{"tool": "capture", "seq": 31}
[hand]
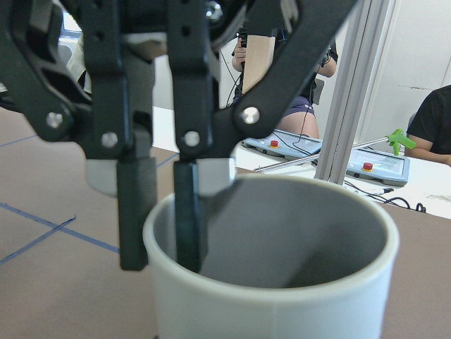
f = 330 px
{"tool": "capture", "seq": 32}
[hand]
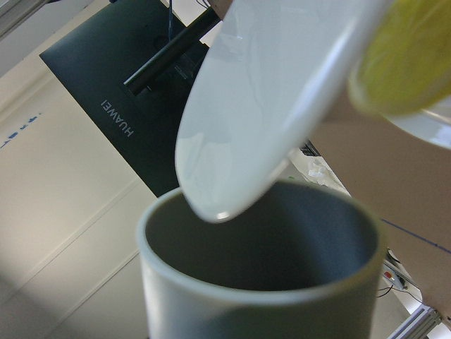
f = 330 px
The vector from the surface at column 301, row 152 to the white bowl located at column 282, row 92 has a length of 1.175 m.
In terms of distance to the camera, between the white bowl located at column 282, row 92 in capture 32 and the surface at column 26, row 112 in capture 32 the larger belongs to the surface at column 26, row 112 in capture 32.
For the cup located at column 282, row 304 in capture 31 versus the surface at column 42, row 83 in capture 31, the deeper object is the surface at column 42, row 83 in capture 31.
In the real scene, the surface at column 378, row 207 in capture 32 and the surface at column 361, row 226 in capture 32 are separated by 0.642 m, point to point.
